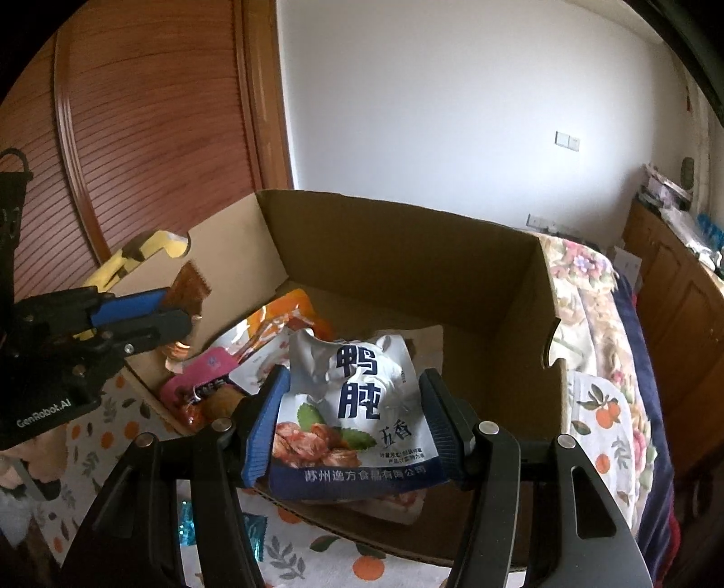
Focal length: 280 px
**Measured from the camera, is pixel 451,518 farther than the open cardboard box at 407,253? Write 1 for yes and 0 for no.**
0

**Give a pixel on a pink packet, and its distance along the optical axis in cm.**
199,375, 20.4 centimetres

